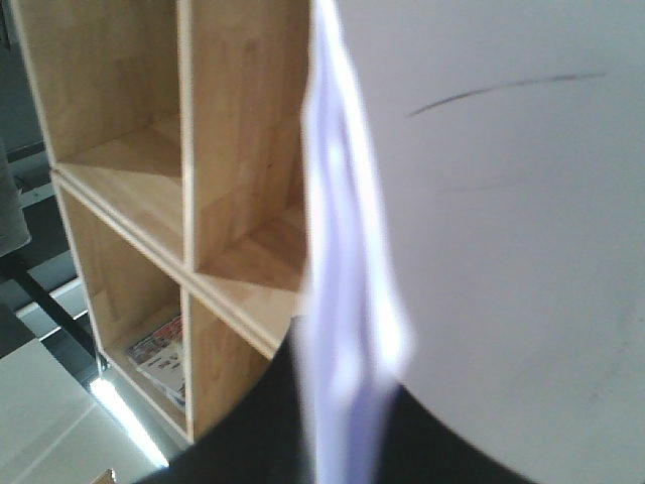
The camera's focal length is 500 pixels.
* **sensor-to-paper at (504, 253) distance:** 19.6 centimetres
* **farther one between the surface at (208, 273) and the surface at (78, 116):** the surface at (78, 116)
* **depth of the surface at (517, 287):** 19.5 centimetres
